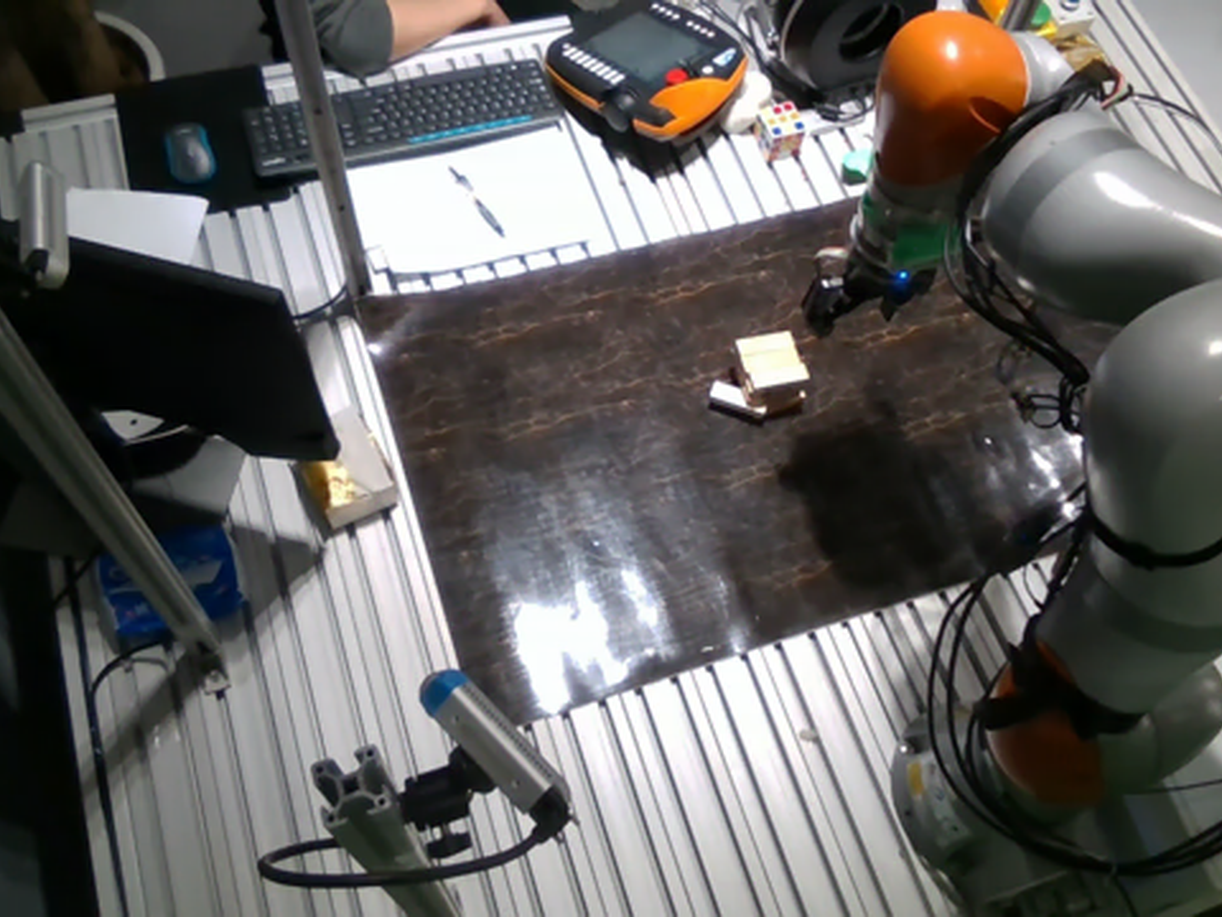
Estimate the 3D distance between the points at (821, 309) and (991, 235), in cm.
37.0
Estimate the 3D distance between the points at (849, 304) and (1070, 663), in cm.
49.4
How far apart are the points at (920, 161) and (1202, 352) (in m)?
0.382
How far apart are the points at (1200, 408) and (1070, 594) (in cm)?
26.5
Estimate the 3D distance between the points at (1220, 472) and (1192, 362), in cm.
7.2
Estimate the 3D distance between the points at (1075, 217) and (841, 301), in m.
0.453
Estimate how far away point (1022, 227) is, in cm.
86.0
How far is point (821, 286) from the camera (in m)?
1.237
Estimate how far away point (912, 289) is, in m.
1.305
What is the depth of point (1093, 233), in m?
0.821
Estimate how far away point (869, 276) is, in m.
1.206
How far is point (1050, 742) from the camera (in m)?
0.937
